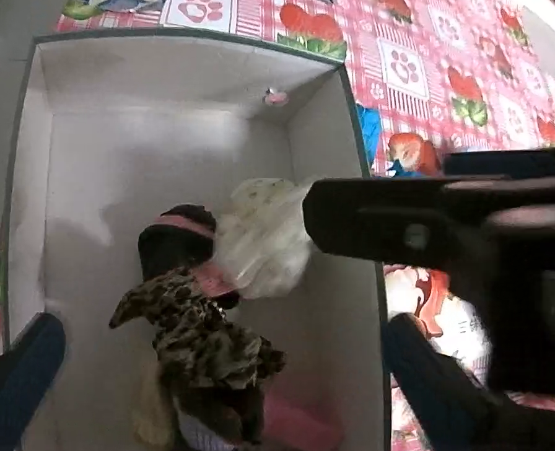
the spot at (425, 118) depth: 407 mm
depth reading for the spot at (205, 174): 287 mm
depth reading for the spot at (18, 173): 157 mm
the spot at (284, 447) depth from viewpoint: 241 mm
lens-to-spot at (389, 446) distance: 198 mm
